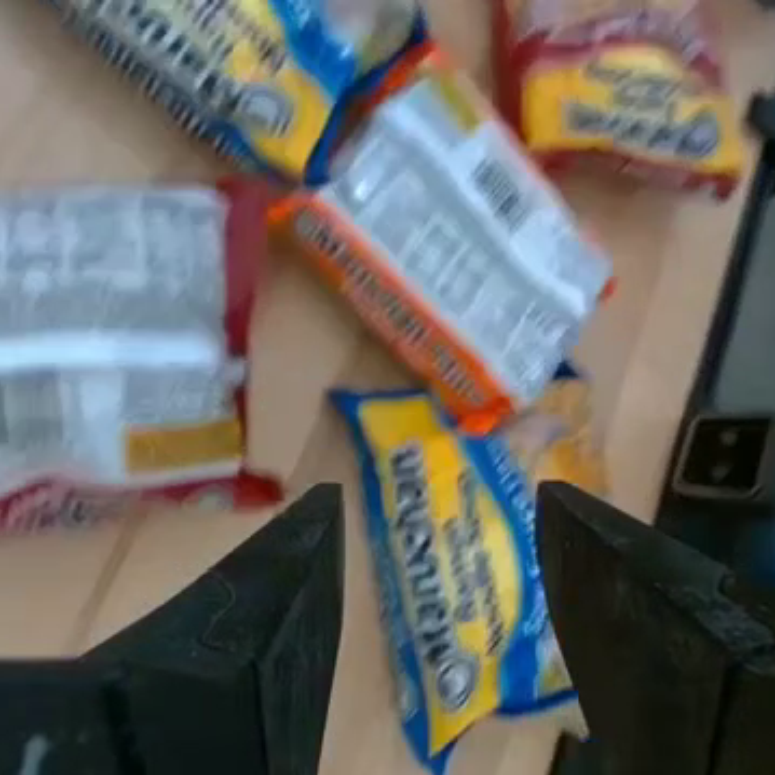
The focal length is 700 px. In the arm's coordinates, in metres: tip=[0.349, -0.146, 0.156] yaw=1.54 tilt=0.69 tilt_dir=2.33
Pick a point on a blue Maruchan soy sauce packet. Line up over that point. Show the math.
Blue Maruchan soy sauce packet: pixel (253, 65)
Where the gripper would land: (218, 500)
Gap right in the picture ≈ 0.009 m
Gap up in the picture ≈ 0.145 m
Picture right, in the arm's axes = (cos(yaw), sin(yaw)) = (cos(1.54), sin(1.54)) = (0.031, 1.000)
Picture up, in the arm's axes = (-sin(yaw), cos(yaw)) = (-1.000, 0.031)
Move = gap right × picture right + gap up × picture up = 0.009 × (0.031, 1.000) + 0.145 × (-1.000, 0.031) = (-0.145, 0.013) m
Target = tip + move = (0.349, -0.146) + (-0.145, 0.013) = (0.204, -0.133) m
Distance to move = √((-0.145)² + 0.013²) = 0.146 m
Lined up before the move (within 0.02 m)? 0.146 ≥ 0.02, so no
